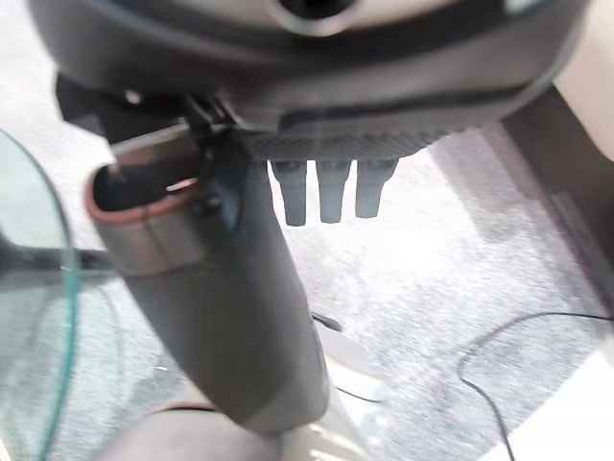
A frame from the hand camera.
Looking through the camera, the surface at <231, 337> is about 63 millimetres away.
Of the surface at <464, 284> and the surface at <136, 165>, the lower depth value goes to the surface at <136, 165>.
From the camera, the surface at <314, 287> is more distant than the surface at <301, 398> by 497 millimetres.
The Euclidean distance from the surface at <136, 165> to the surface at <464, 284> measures 626 millimetres.
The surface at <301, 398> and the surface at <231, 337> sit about 29 millimetres from each other.
